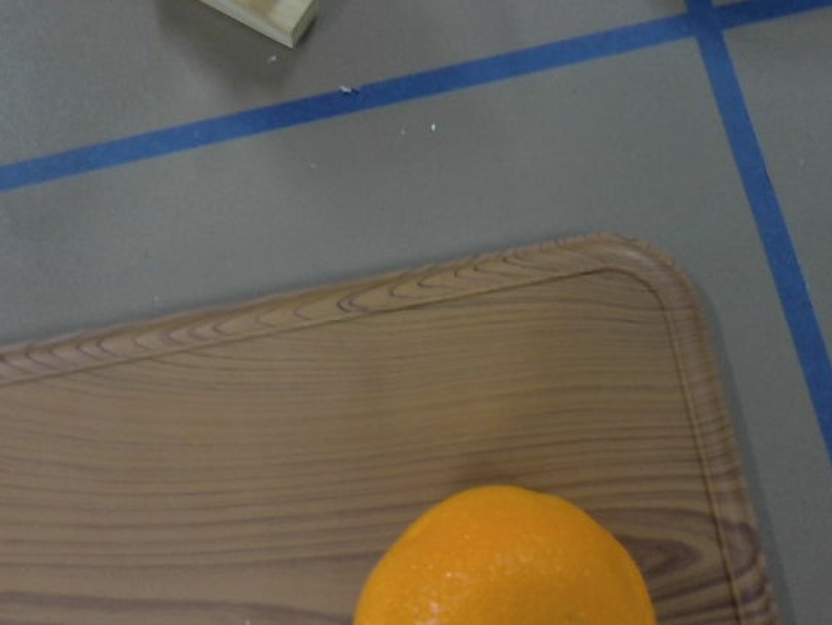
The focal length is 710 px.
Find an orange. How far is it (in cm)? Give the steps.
Location: (500, 555)
Endpoints: (384, 555), (628, 555)
Size in pixels = 628 - 384 = 244 px
Actual size ~ 6.3 cm
Distance = focal length * actual size / size in pixels = 710 * 6.3 / 244 = 18.3 cm
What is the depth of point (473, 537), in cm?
17.4
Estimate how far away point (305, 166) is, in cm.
25.9
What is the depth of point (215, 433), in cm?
22.7
